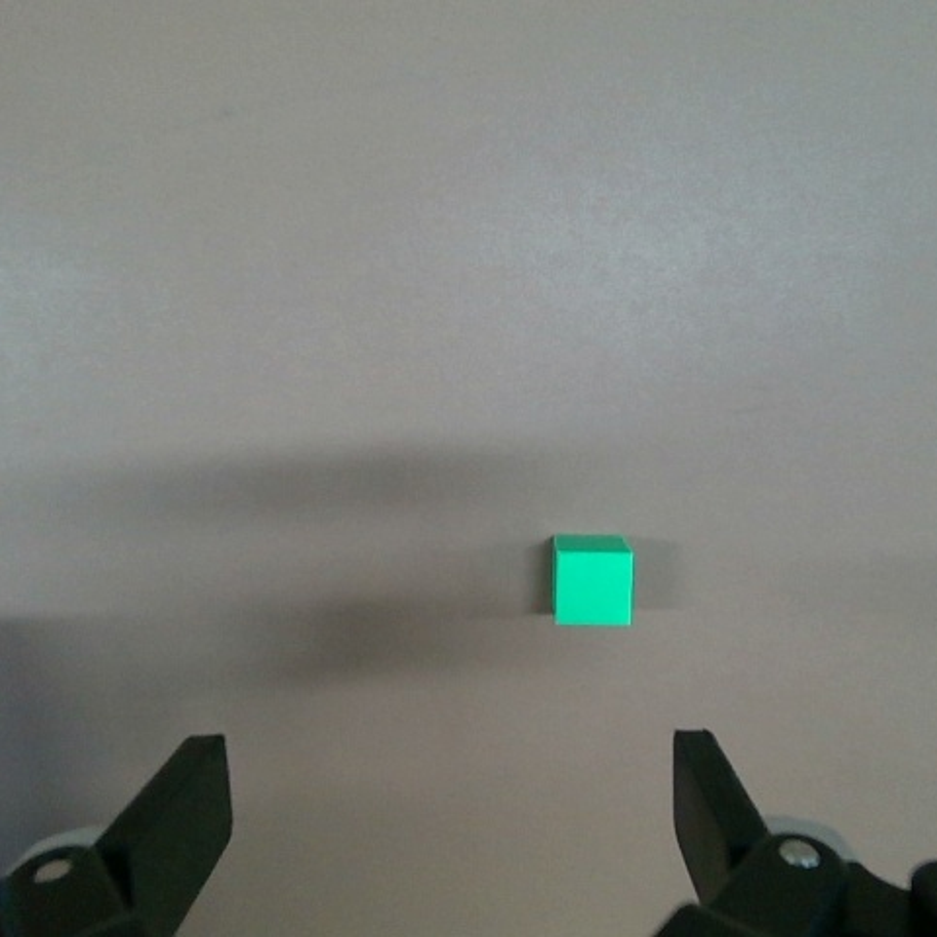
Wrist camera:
| distance from camera to the green cube at (x=596, y=565) | 34.6 cm |
| the green cube at (x=596, y=565) L/R | right |
